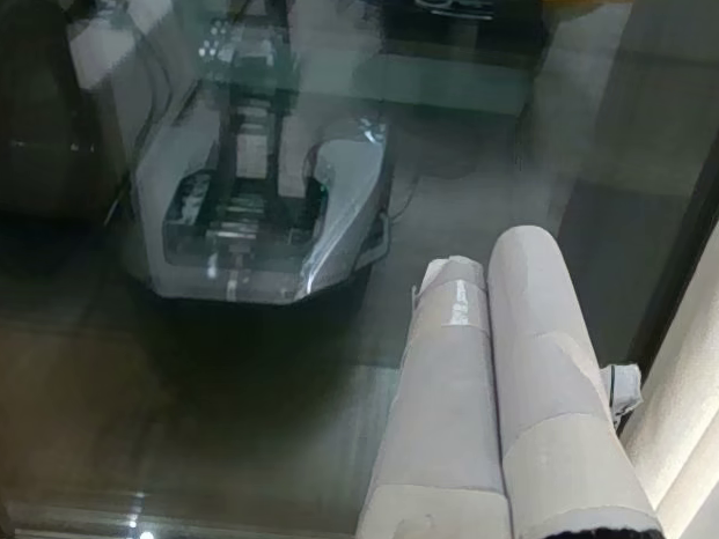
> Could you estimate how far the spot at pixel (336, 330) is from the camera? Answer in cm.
79.3
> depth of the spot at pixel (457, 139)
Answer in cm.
62.2
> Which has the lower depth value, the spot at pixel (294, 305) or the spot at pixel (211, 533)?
spot at pixel (294, 305)
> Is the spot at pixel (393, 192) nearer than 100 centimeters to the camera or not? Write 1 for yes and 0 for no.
1
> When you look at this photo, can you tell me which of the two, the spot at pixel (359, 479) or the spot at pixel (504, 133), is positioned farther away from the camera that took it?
spot at pixel (359, 479)
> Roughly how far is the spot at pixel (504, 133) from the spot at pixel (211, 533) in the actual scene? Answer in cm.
76.7
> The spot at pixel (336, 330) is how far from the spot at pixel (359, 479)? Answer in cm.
26.8
